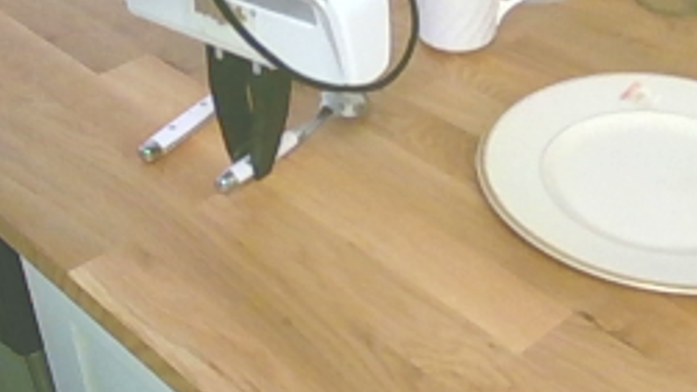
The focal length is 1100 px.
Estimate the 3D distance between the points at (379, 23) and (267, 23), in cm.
7.0
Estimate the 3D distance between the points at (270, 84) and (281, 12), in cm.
6.2
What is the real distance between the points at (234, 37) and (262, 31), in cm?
2.6
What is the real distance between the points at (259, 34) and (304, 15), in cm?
4.0
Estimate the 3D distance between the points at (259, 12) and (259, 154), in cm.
11.2
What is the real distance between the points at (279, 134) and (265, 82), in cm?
5.1
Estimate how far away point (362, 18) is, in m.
0.624
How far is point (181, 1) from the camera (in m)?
0.694
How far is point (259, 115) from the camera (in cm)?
71.6
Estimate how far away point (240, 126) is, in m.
0.734
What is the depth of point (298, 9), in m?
0.641
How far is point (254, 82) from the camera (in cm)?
70.2
